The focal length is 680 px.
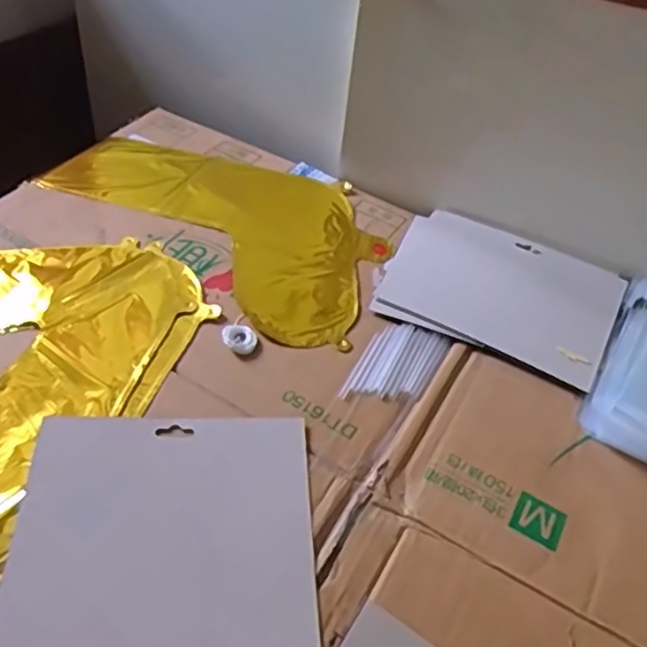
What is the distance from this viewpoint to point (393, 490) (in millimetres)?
499

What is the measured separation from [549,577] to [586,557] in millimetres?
33

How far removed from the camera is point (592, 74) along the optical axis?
718mm

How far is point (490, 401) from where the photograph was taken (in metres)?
0.564

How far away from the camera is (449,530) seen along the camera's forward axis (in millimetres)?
483

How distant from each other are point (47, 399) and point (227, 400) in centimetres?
13.9

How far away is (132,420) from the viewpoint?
0.507 meters

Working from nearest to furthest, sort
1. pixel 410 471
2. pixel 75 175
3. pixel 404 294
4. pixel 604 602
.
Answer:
1. pixel 604 602
2. pixel 410 471
3. pixel 404 294
4. pixel 75 175

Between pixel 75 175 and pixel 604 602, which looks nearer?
pixel 604 602

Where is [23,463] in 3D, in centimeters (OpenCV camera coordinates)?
(-21.7, 10.0, 48.6)

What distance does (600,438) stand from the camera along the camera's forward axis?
1.801 feet

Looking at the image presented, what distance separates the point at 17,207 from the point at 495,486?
1.826ft

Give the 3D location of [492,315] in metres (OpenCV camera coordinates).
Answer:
(0.158, -0.008, 0.646)

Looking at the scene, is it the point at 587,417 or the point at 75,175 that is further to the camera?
the point at 75,175

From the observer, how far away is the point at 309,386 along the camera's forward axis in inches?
21.92

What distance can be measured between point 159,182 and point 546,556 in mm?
538

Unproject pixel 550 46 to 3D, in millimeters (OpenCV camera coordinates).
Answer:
(238, -291, 702)

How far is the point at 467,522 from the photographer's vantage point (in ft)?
1.603

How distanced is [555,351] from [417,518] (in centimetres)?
21.7

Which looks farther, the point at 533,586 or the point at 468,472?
the point at 468,472

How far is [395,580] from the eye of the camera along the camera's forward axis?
0.454m

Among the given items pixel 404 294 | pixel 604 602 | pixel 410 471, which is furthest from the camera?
pixel 404 294

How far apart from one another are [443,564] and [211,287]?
31.2 centimetres
